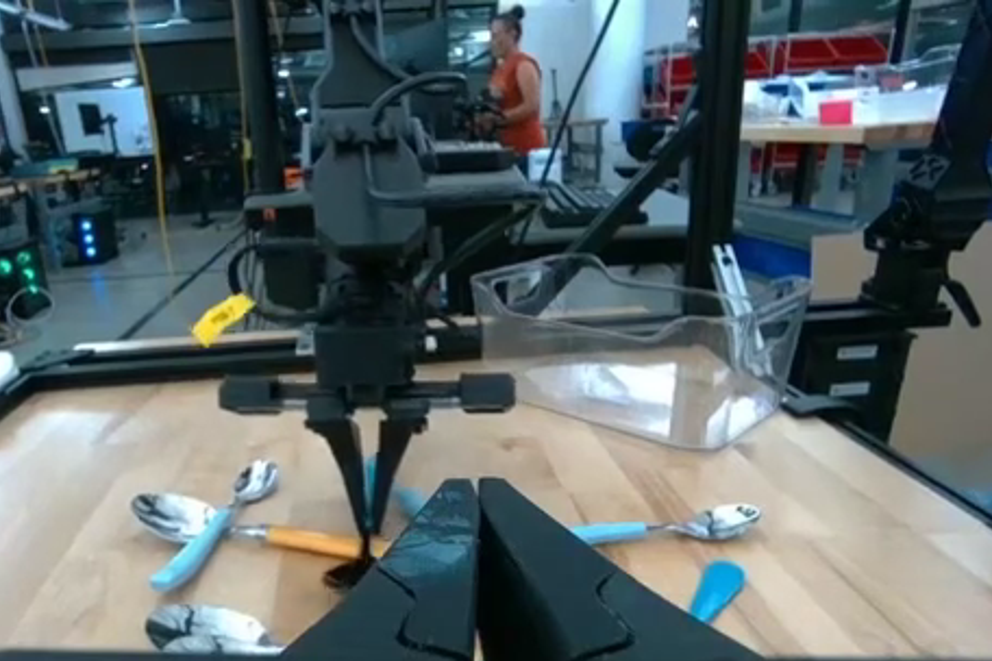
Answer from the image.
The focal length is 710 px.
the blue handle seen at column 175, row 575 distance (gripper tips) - 33.5 centimeters
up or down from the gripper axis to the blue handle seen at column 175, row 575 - down
